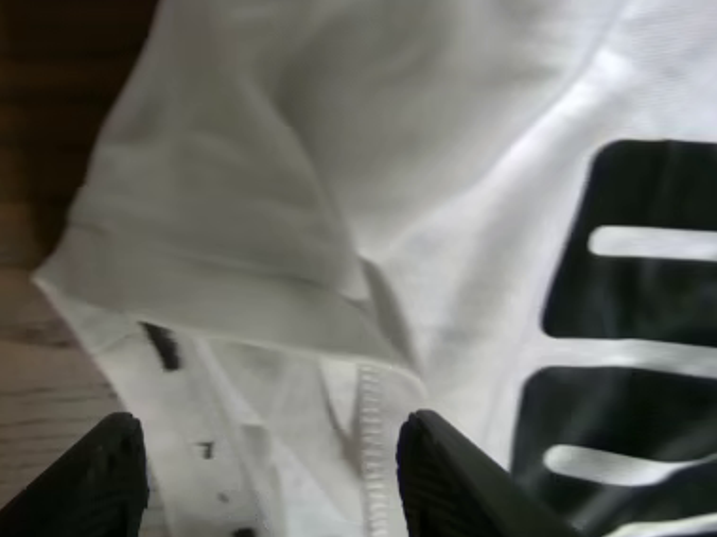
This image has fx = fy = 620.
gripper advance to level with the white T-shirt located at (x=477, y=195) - 0.055 m.
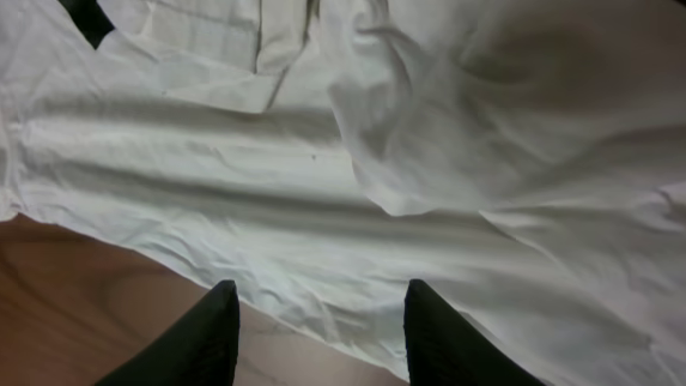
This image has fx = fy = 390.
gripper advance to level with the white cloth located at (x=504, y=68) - 0.110 m.
